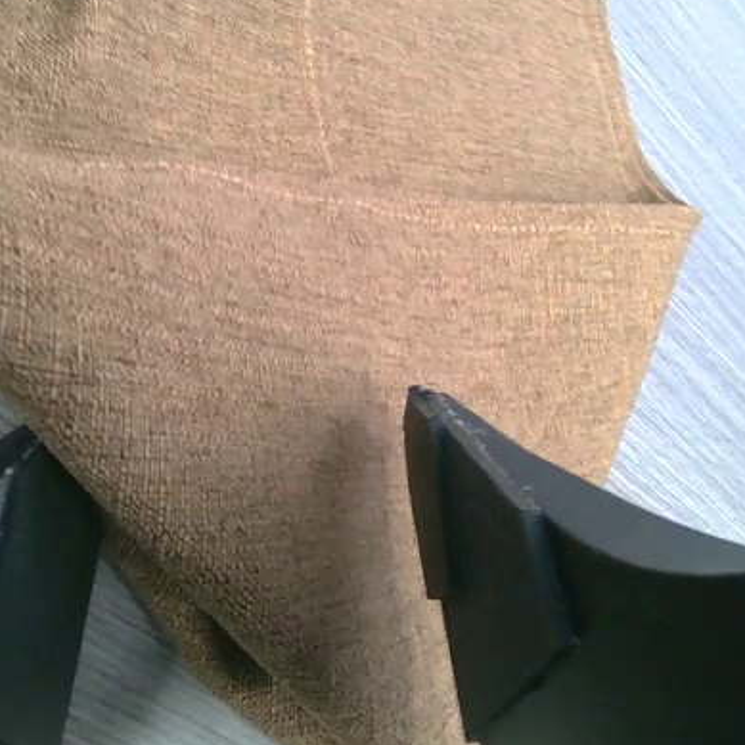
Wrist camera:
how far left-right is the tan-brown cloth napkin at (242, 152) relative to the hand
(Unit: cm) Use signs: + is right.
Answer: -0.6
How deep is the tan-brown cloth napkin relative to the fingertips, in the gripper's pointing direction? (Unit: cm)
Answer: 6.3
